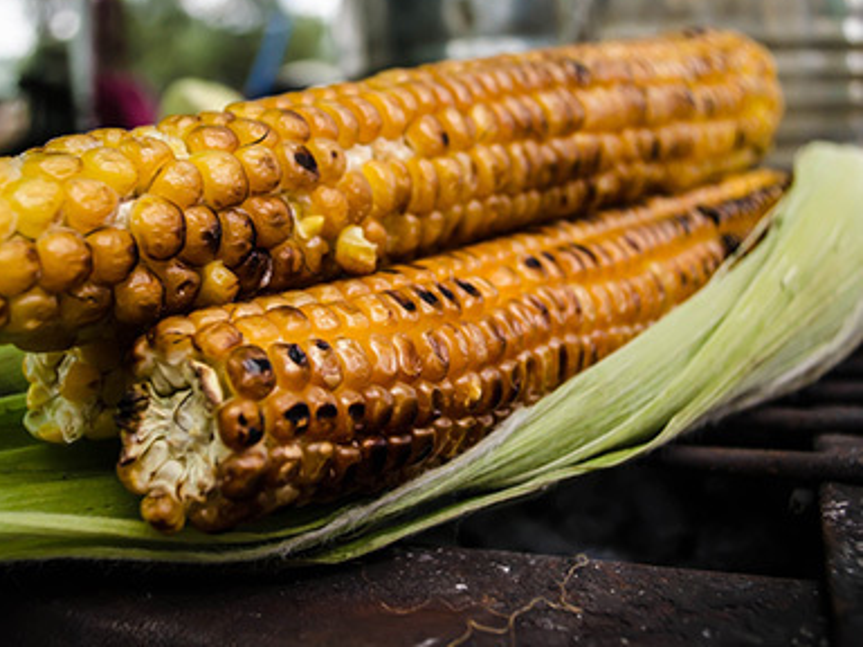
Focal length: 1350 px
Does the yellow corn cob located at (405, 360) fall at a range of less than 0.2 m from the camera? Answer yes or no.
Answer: no
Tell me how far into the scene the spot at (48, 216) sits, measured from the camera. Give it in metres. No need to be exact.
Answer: Somewhere near 0.26 m.
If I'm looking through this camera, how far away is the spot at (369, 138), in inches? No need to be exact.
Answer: Roughly 13 in.
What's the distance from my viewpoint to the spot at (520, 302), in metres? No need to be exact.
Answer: 0.33 m from the camera.
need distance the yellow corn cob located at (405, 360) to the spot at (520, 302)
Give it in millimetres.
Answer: roughly 48 mm
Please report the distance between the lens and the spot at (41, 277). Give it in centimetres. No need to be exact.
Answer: I'd estimate 26 cm.
